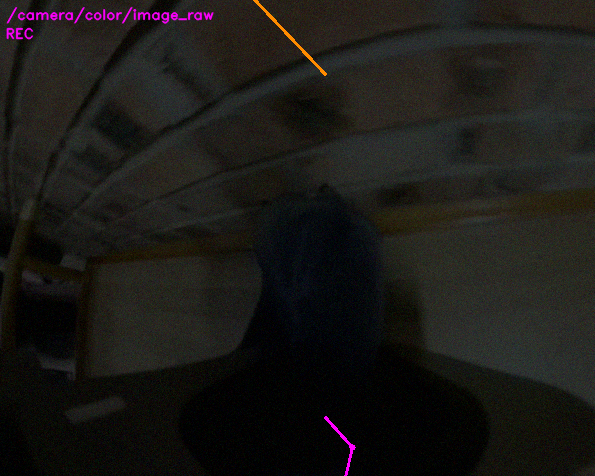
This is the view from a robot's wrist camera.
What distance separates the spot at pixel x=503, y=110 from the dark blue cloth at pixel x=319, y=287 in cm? 15.8
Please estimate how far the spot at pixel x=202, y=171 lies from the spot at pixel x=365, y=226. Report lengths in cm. 16.1
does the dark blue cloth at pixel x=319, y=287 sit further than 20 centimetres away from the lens no
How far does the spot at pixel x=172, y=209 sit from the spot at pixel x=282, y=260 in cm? 22.5
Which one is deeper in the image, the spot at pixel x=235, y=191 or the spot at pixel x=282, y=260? spot at pixel x=235, y=191
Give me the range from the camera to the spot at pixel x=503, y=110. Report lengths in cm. 9.3
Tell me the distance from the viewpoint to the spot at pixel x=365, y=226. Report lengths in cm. 9.0
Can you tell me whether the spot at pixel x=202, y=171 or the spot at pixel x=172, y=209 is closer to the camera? spot at pixel x=202, y=171
